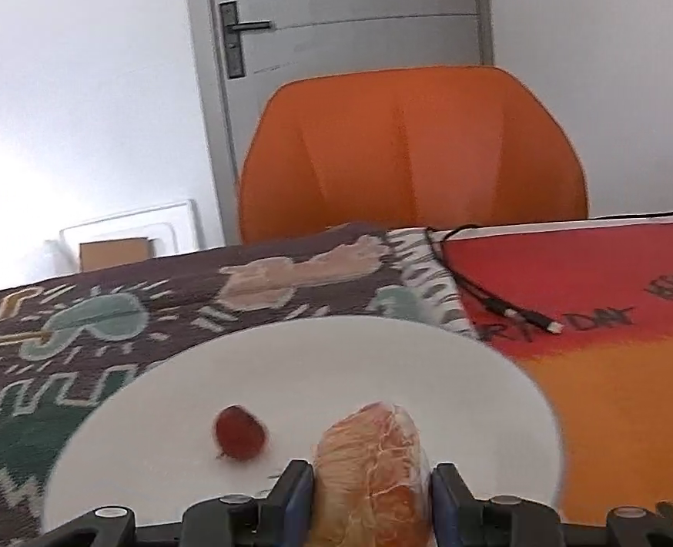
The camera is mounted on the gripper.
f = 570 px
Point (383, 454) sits 13.0 cm from the camera.
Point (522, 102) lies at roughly 78.1 cm from the camera.
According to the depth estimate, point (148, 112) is 165.3 cm from the camera.
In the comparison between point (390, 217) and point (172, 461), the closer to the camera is point (172, 461).
